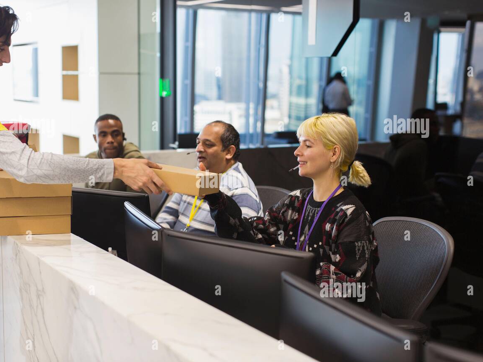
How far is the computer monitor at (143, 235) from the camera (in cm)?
170.3
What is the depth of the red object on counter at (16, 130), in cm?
236.7
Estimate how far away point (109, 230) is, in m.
2.145
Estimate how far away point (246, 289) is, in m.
1.355
